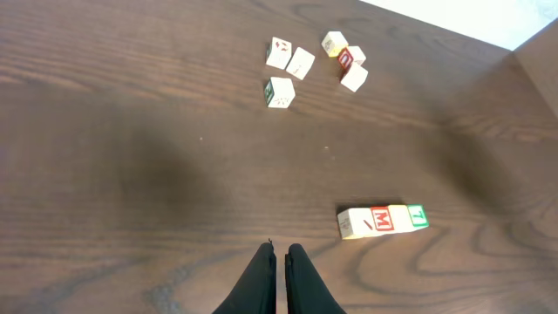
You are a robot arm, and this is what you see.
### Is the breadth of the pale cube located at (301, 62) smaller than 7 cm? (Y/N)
Y

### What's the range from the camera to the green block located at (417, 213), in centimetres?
About 37.0 cm

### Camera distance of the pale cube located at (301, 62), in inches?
About 16.5 in

